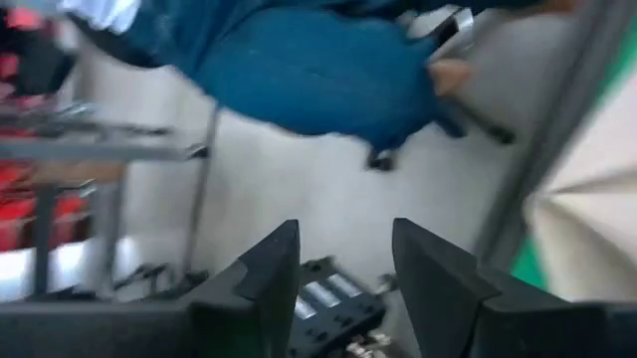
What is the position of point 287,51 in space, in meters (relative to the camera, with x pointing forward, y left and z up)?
(0.487, 0.046, 0.193)

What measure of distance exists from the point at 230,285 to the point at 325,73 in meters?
0.44

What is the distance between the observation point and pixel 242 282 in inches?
2.43

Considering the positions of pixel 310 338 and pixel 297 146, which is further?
pixel 297 146

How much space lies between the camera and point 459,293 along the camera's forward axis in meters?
0.07

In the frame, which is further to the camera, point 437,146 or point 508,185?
point 437,146

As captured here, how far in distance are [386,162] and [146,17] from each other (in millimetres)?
810

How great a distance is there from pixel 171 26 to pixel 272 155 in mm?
998

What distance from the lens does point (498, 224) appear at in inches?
6.58

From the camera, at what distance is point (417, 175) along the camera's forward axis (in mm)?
1039

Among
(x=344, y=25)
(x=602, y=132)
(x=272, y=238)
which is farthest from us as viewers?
(x=344, y=25)

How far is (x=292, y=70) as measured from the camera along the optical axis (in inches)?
19.20

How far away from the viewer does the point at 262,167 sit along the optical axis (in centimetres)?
155.1

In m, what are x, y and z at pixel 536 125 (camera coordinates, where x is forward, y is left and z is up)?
(0.154, -0.105, 0.026)

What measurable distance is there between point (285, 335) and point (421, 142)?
101.5cm

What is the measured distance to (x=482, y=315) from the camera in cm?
6.2

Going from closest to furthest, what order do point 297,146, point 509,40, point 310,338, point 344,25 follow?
point 310,338, point 344,25, point 509,40, point 297,146

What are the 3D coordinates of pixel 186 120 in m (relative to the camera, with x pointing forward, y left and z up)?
(1.858, 0.756, 0.336)

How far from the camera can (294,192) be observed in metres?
1.41

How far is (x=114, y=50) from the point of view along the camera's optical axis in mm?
530

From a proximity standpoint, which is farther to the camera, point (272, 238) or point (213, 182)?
point (213, 182)

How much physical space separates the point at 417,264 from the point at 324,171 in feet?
3.95

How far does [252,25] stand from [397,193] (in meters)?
0.75
